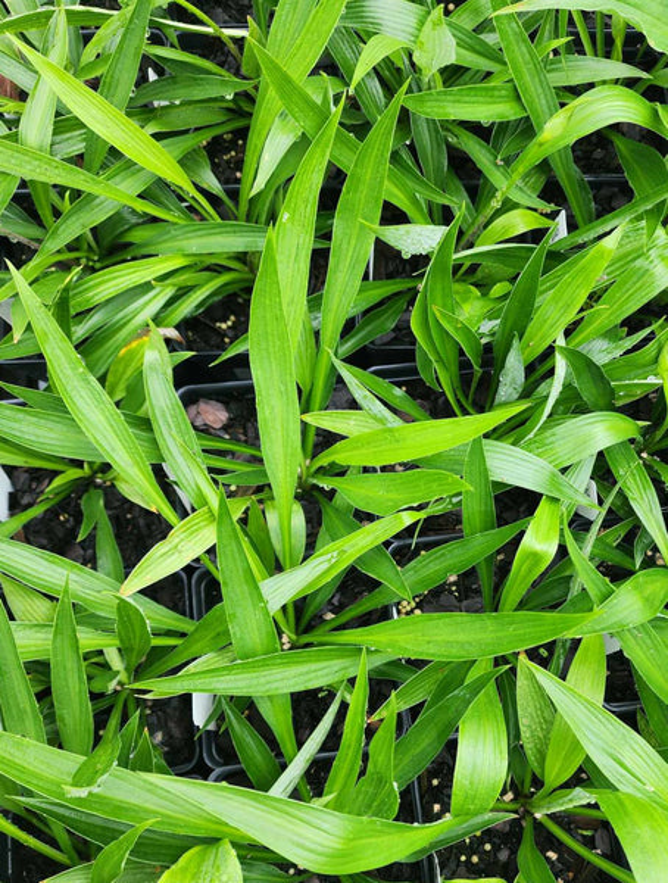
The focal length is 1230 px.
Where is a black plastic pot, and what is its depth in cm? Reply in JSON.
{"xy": [205, 605], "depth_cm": 61.2}
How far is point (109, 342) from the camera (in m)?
0.596
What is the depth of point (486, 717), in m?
0.489
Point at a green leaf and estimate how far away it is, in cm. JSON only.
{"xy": [275, 392], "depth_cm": 50.0}
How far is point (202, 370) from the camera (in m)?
0.660
